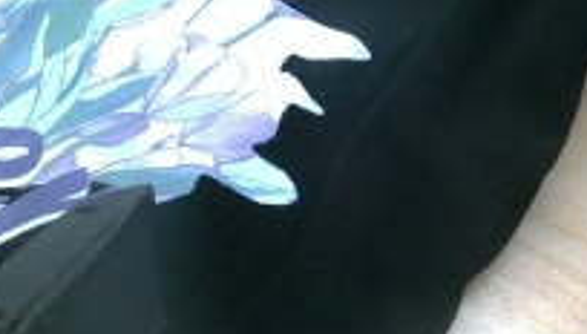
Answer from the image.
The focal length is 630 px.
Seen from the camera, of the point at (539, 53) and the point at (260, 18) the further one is the point at (260, 18).
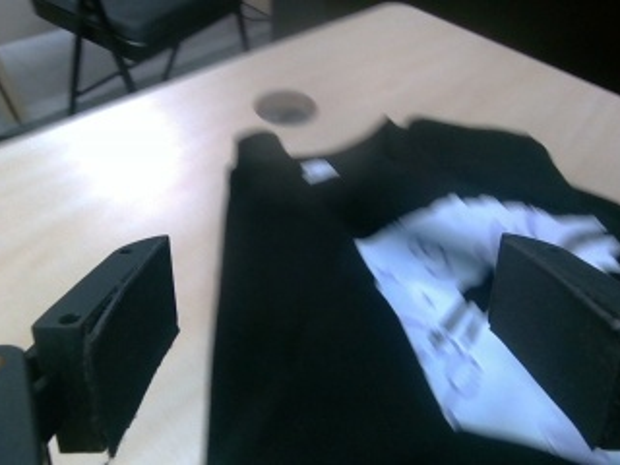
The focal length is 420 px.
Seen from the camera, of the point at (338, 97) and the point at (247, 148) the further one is the point at (338, 97).
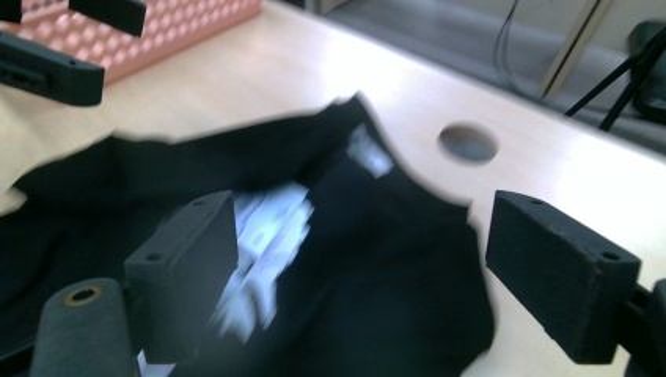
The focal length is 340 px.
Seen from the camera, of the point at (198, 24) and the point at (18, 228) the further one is the point at (198, 24).
